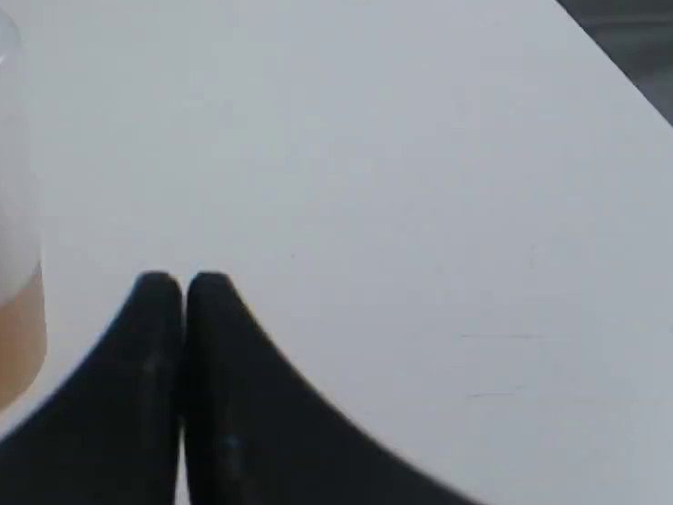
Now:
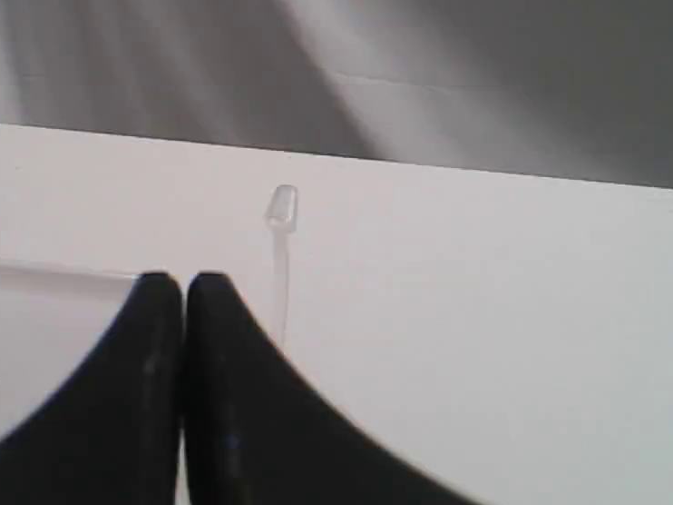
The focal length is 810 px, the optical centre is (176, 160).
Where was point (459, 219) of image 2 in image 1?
[195, 3]
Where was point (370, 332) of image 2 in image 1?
[113, 79]
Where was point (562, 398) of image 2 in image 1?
[274, 106]
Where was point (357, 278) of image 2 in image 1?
[103, 46]
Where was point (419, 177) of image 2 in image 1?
out of view
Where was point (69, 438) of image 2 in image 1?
on the gripper
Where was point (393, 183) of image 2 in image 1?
out of view
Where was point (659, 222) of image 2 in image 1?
out of view
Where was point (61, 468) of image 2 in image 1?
on the gripper
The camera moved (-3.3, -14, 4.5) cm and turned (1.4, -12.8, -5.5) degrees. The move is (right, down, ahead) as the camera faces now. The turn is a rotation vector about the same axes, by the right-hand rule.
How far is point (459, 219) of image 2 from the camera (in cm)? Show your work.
Match in image 1: (195, 3)
Lens distortion: small
Without the rotation = (195, 3) rotated by (-1.4, 12.8, 5.5) degrees = (394, 30)
Parallax in y = 30 − 219 = -189 px
Pixels from centre = 30 − 160 = -130 px
Depth = (focal length × move down − pixels from centre × move ahead) / parallax = (810 × (-14) − (-130) × 4.5) / (-189) = (-11340 − (-585)) / (-189) = -10755 / (-189) = 56.9 cm
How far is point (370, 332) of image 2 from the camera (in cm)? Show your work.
Match in image 1: (113, 79)
Lens distortion: small
Without the rotation = (113, 79) rotated by (-1.4, 12.8, 5.5) degrees = (302, 101)
Parallax in y = 101 − 332 = -231 px
Pixels from centre = 101 − 160 = -59 px
Depth = (focal length × move down − pixels from centre × move ahead) / parallax = (810 × (-14) − (-59) × 4.5) / (-231) = (-11340 − (-265.5)) / (-231) = -11074.5 / (-231) = 47.9 cm
